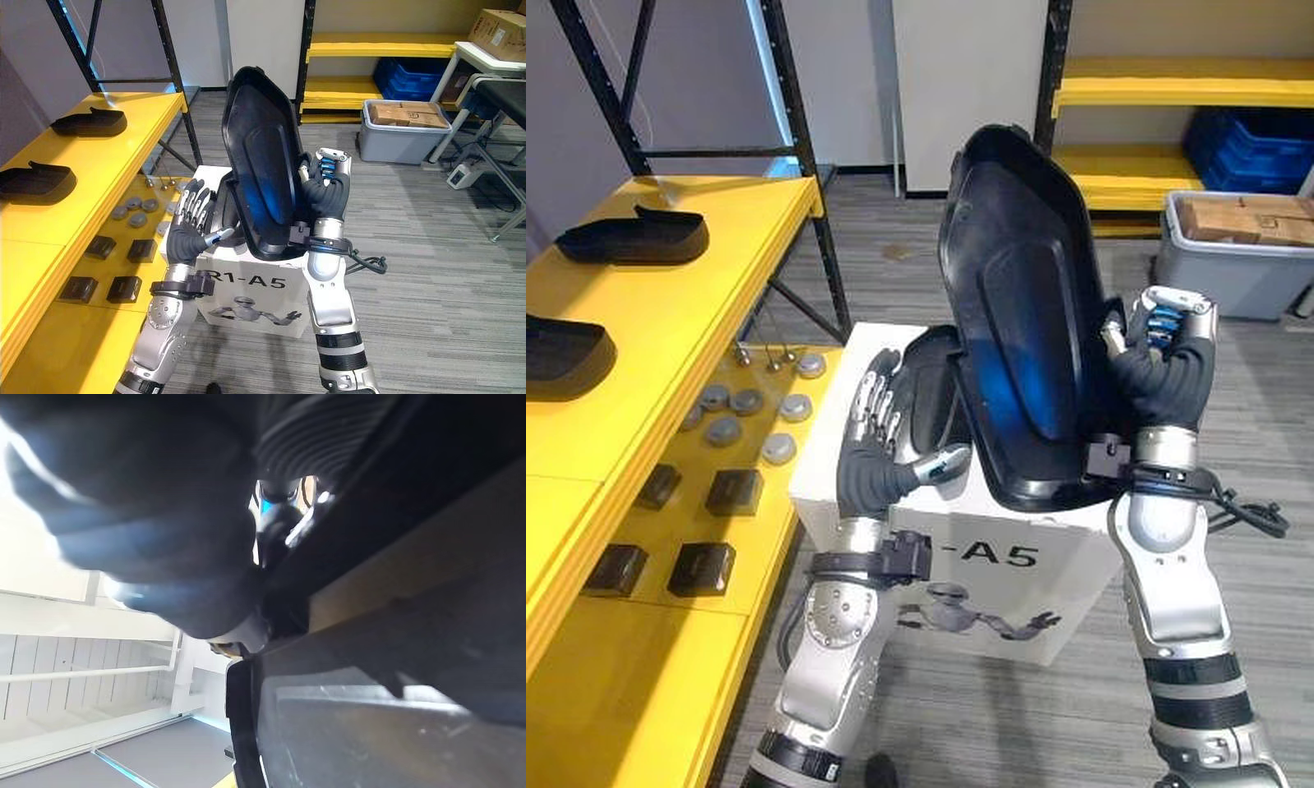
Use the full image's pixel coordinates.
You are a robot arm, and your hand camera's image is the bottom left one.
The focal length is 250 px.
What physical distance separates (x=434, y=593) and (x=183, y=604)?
0.064 metres

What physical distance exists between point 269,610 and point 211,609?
2.8 centimetres

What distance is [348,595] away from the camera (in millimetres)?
78

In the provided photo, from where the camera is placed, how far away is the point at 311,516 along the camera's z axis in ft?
0.254

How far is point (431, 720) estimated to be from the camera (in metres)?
0.063

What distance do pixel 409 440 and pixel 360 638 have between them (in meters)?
0.053

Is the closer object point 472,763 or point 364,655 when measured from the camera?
point 472,763

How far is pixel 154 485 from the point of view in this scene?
44 millimetres

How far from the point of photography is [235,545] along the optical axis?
0.207 feet

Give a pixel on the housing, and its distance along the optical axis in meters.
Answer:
(370, 723), 0.078 meters

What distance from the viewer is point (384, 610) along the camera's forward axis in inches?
2.78

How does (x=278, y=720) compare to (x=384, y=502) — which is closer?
(x=384, y=502)

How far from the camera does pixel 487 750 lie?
2.05 inches

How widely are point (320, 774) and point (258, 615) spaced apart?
68mm

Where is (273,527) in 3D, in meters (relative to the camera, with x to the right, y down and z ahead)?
(0.008, -0.035, 0.114)

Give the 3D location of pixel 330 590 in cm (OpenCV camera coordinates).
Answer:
(2.5, -0.4, 8.2)

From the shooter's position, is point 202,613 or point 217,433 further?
point 202,613

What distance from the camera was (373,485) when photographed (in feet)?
0.213
